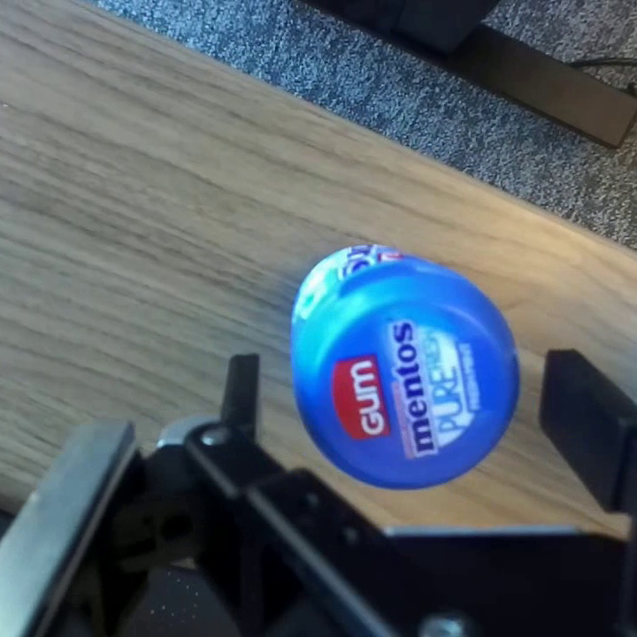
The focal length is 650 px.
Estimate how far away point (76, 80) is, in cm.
24.0
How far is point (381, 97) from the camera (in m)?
0.942
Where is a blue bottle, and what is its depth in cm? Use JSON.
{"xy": [403, 348], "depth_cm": 13.9}
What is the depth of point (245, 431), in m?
0.126
